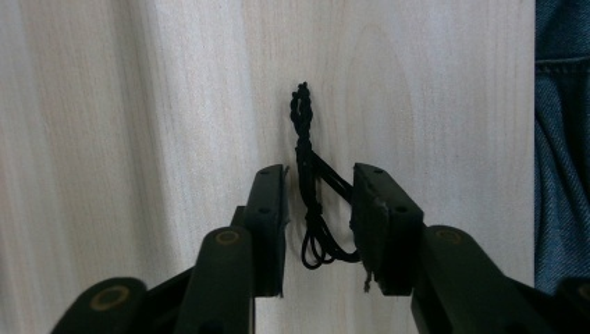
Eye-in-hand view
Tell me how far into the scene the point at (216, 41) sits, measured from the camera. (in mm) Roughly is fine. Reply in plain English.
It's about 114 mm away.
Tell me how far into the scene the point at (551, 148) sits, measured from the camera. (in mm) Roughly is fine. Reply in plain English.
It's about 178 mm away.
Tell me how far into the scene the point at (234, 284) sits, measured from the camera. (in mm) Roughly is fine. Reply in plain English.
It's about 56 mm away.
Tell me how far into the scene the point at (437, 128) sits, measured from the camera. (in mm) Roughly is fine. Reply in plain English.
It's about 119 mm away.
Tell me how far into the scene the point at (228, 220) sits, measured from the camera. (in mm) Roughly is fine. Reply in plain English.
It's about 122 mm away.
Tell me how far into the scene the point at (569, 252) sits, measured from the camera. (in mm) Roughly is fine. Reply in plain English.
It's about 174 mm away.
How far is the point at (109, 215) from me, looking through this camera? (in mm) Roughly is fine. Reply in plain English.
About 121 mm from the camera.
